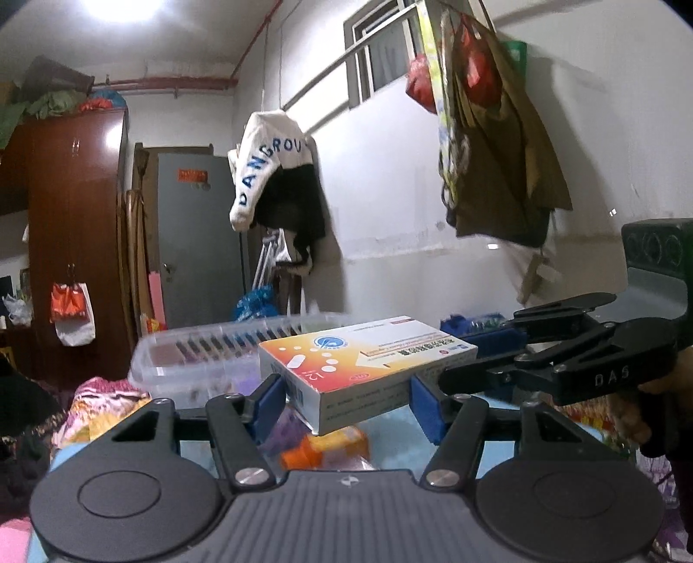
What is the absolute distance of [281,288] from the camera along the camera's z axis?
1909mm

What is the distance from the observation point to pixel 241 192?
1.276 meters

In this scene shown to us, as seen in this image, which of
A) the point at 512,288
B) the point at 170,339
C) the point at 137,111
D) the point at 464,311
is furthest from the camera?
the point at 137,111

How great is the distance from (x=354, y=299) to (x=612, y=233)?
1.069 m

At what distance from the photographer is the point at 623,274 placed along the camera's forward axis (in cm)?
54.5

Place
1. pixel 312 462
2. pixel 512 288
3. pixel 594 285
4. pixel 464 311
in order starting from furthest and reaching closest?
pixel 464 311, pixel 512 288, pixel 594 285, pixel 312 462

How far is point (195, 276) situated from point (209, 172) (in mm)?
935

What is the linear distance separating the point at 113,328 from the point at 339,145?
1.979 metres

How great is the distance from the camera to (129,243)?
218.0 cm

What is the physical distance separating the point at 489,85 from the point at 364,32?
103.2cm

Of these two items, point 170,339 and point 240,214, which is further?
point 240,214

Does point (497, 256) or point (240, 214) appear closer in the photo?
point (497, 256)

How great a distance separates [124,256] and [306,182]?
65.90 inches

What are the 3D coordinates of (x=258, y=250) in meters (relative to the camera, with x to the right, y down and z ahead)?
(-0.734, -0.486, 2.612)

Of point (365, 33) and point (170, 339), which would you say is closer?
point (170, 339)

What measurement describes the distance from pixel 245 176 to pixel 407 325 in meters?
1.295

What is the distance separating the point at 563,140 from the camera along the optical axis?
0.601 metres

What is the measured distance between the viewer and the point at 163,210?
2.303 m

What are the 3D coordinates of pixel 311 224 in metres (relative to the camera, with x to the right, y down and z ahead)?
(-0.164, -0.397, 1.482)

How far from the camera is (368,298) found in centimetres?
136.1

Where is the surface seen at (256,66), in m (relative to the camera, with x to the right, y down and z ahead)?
(-0.770, -2.064, 2.104)

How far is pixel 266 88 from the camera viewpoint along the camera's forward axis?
1.982 metres

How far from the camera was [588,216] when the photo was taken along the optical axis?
0.598 meters
